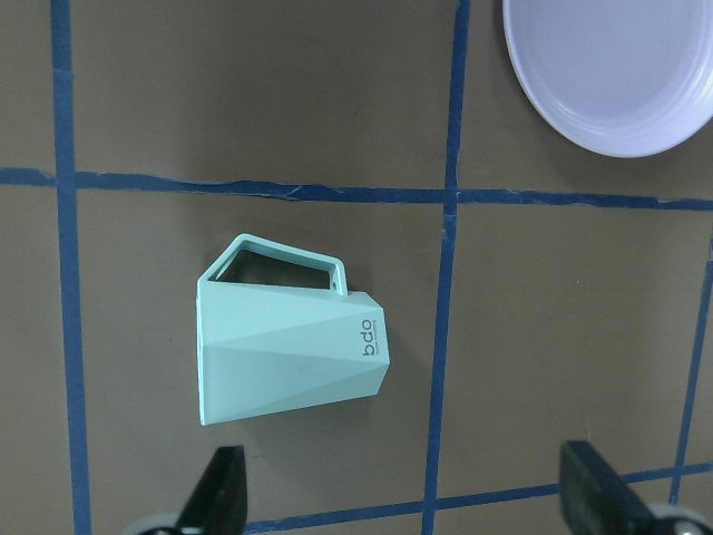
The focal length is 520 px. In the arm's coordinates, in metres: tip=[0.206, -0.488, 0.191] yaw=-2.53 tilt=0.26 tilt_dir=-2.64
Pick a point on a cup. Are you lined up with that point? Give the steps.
Cup: pixel (285, 350)
Where the gripper would land: (322, 342)
Offset right in the picture ~ -0.021 m
Offset up in the picture ~ -0.001 m
Picture right, in the arm's axes = (cos(yaw), sin(yaw)) = (cos(-2.53), sin(-2.53)) = (-0.819, -0.574)
Picture up, in the arm's axes = (-sin(yaw), cos(yaw)) = (0.574, -0.819)
Move = offset right * picture right + offset up * picture up = -0.021 * (-0.819, -0.574) + (-0.001) * (0.574, -0.819) = (0.017, 0.013) m
Goal = tip + move = (0.206, -0.488) + (0.017, 0.013) = (0.223, -0.475) m
Distance to move = sqrt(0.017**2 + 0.013**2) = 0.021 m
Lined up (within 0.02 m)? 0.021 >= 0.02, so no
